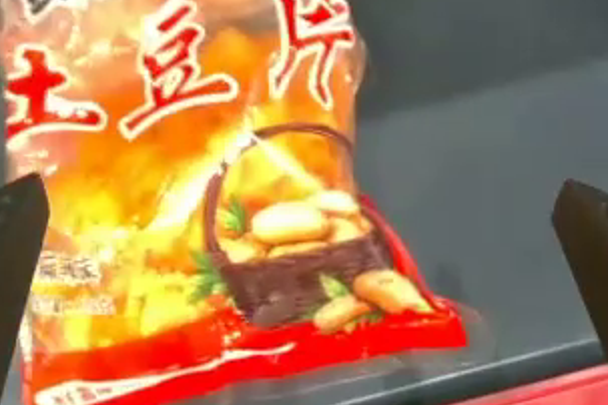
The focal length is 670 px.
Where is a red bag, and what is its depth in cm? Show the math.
Position in the image: (197, 159)
Edge pixels: (8, 156), (360, 82)
Apparent size = √((360 - 8)² + (156 - 82)²) = 360 px
Physical size ≈ 14.0 cm
Distance = focal length × physical size / apparent size = 670 × 14.0 / 360 = 26.1 cm
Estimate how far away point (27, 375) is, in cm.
27.1
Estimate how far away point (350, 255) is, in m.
0.24
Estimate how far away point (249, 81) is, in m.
0.24
